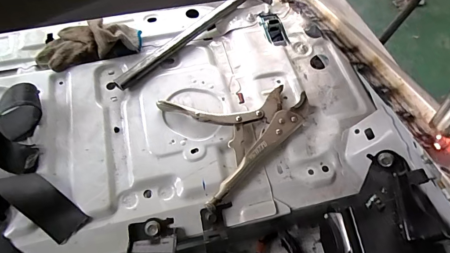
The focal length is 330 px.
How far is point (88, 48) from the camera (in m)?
0.50
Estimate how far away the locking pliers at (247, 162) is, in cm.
47.1
